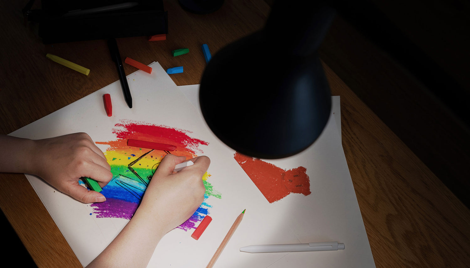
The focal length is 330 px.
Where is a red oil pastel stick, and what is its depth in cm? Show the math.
Pixel: (150, 145)
Opposite edges: (127, 142), (175, 148)
Size in pixels = √((175 - 127)² + (148 - 142)²) = 48 px
True size ≈ 6.8 cm
Depth = focal length · true size / size in pixels = 330 · 6.8 / 48 = 46.8 cm
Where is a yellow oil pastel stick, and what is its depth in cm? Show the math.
Pixel: (68, 63)
Opposite edges: (46, 54), (89, 73)
Size in pixels = √((89 - 46)² + (73 - 54)²) = 47 px
True size ≈ 6.9 cm
Depth = focal length · true size / size in pixels = 330 · 6.9 / 47 = 48.4 cm
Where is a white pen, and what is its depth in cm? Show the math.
Pixel: (293, 247)
Opposite edges: (239, 249), (344, 245)
Size in pixels = √((344 - 239)² + (249 - 245)²) = 105 px
True size ≈ 13.4 cm
Depth = focal length · true size / size in pixels = 330 · 13.4 / 105 = 42.1 cm
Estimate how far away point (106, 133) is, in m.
0.469
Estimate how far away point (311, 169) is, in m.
0.473
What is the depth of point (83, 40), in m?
0.506
